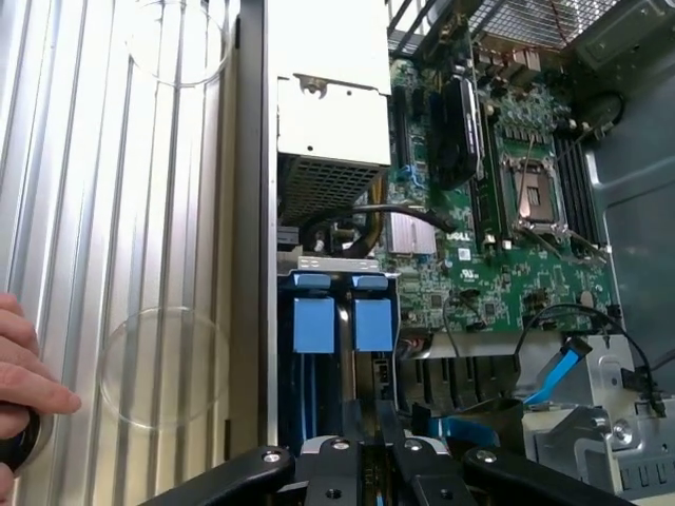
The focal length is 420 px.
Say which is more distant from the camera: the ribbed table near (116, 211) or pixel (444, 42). I think pixel (444, 42).
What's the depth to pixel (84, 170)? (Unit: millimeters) Estimated at 337 millimeters.
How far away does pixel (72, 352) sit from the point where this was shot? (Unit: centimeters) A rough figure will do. 31 centimeters, roughly.
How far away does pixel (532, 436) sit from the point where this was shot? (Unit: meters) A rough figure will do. Pixel (532, 436) sits about 0.29 meters away.
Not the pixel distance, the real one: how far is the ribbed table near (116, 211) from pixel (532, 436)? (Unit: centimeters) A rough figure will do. That's roughly 36 centimeters.
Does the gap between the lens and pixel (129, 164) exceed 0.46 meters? No.
